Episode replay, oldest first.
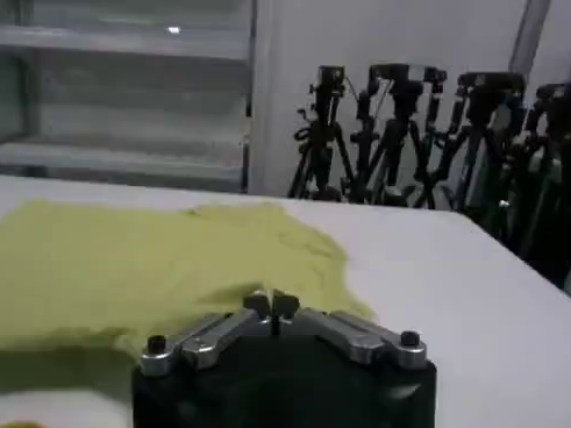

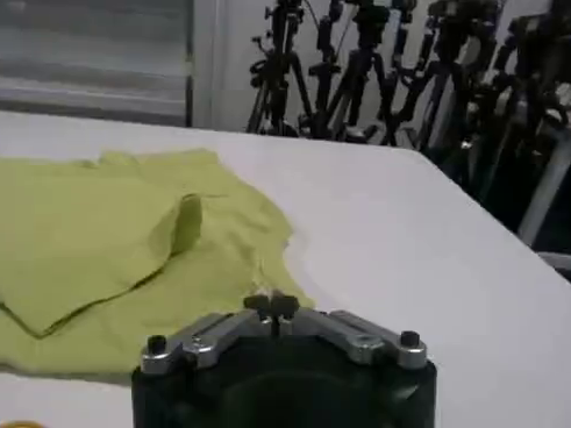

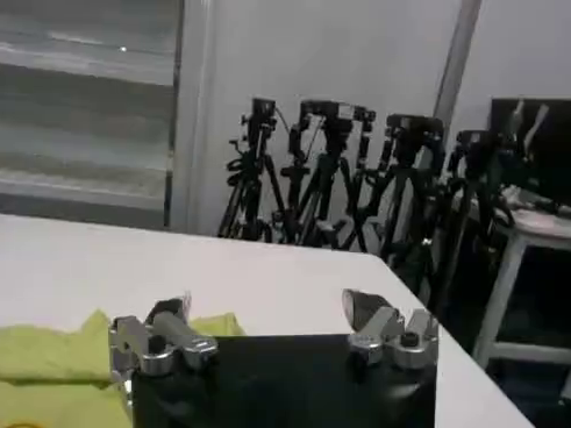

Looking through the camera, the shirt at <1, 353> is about thirteen inches away.
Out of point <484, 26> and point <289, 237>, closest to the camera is point <289, 237>.
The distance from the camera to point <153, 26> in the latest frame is fifty-six inches.
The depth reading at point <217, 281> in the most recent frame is twenty-two inches.
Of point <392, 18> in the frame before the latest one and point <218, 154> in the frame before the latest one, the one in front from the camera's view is point <218, 154> in the frame before the latest one.
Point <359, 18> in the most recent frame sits sixty-five inches from the camera.
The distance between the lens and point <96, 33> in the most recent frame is fifty-five inches.
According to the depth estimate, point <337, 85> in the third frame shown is sixty-eight inches from the camera.
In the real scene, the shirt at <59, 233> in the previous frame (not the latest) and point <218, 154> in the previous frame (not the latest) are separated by eleven inches, point to point.
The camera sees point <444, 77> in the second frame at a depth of fifty inches.
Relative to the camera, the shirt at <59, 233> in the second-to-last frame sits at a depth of thirteen inches.
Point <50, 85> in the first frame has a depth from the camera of fifty-nine inches.
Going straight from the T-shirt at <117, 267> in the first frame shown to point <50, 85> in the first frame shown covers fifty-six inches.
